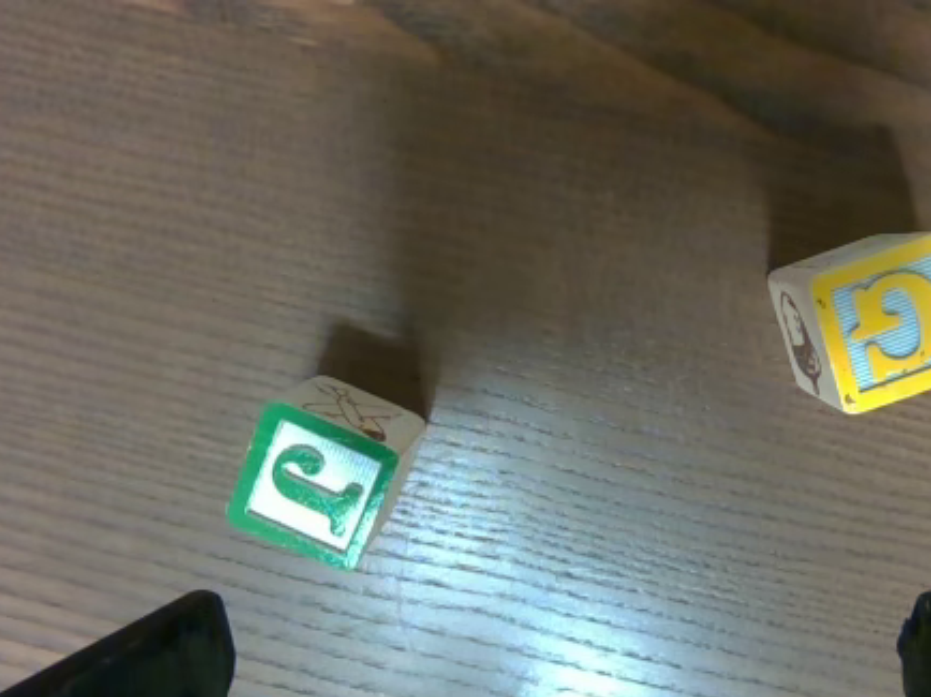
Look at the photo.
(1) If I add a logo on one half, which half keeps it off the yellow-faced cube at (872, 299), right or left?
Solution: left
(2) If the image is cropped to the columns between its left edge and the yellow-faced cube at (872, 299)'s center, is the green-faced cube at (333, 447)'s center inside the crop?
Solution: yes
